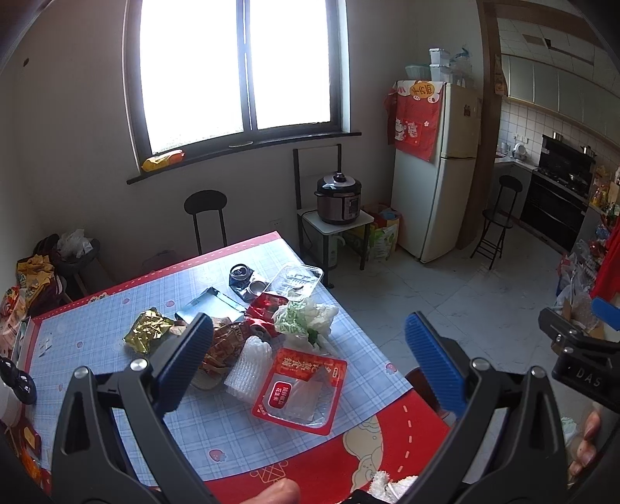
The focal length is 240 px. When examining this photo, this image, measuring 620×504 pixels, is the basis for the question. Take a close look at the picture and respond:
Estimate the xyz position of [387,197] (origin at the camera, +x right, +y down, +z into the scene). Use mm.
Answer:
(693, -464, 2032)

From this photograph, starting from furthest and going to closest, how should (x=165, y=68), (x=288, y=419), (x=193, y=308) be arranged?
(x=165, y=68) > (x=193, y=308) > (x=288, y=419)

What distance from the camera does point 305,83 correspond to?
1.381 metres

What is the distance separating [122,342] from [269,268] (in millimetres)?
472

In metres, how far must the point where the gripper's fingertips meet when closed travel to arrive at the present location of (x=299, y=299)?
0.428

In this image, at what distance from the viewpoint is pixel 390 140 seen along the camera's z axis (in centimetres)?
166.3

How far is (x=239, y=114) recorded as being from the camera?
1293 millimetres

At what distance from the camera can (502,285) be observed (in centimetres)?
146.8

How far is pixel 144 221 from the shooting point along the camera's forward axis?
1169mm

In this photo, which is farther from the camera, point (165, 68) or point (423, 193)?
point (423, 193)

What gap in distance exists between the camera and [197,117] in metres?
1.171

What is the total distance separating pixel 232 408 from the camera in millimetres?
340

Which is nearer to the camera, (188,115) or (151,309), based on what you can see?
(151,309)

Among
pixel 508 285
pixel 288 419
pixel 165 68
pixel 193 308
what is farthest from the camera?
pixel 508 285

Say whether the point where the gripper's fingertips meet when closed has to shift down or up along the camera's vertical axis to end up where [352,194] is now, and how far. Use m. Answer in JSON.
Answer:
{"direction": "up", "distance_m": 0.347}

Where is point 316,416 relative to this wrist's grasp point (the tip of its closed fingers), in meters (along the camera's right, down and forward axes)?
(0.010, 0.249, 0.200)

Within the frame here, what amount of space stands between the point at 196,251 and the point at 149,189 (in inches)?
20.59

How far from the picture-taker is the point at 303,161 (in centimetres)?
151.9

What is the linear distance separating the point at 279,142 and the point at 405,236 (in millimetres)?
1217

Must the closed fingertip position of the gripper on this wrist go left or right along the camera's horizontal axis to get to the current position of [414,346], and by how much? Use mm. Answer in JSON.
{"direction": "right", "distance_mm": 50}

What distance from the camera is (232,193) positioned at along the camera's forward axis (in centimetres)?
139.9

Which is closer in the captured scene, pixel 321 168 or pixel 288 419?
pixel 288 419

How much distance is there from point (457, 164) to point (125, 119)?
206.8cm

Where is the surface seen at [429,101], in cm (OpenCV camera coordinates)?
(76.6, -95.0, 117.9)

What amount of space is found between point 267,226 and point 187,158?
722 mm

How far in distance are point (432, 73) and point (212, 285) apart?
5.590 feet

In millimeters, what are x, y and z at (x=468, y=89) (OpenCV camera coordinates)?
(1039, -1050, 1041)
